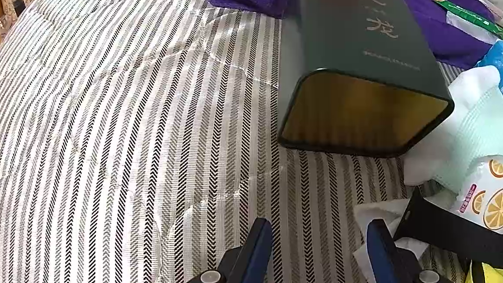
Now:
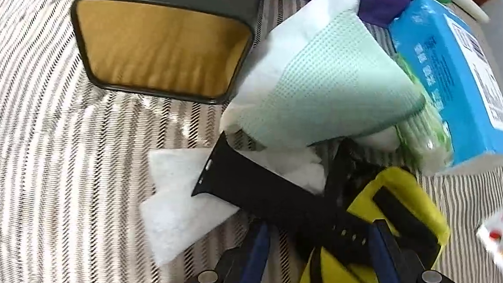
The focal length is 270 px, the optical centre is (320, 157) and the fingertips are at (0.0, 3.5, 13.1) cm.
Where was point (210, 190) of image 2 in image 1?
[410, 234]
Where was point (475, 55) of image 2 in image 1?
out of view
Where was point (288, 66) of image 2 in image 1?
[459, 130]
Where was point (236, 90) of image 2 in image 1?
[409, 147]
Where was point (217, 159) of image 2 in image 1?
[414, 209]
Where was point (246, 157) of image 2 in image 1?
[438, 206]
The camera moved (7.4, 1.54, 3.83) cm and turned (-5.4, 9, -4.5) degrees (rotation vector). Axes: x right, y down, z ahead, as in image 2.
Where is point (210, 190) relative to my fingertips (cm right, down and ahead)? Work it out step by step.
Match in image 1: (410, 234)
Lens distortion: too large to triangulate
Depth ~ 11.2 cm
Right of the camera ~ -4.9 cm
Down from the camera ~ 1.5 cm
From the fingertips = (right, down, depth) - fingertips = (-4.9, 1.5, 11.2) - (0.0, 3.5, 13.1) = (-4.9, -2.0, -1.9) cm
Between the fingers? no
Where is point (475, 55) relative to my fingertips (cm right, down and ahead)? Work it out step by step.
Match in image 1: out of view, so can't triangulate
Depth ~ 20.2 cm
Right of the camera ~ 14.1 cm
Down from the camera ~ -9.2 cm
From the fingertips = (right, down, depth) - fingertips = (14.1, -9.2, 20.2) - (0.0, 3.5, 13.1) = (14.1, -12.7, 7.1) cm
Between the fingers? no
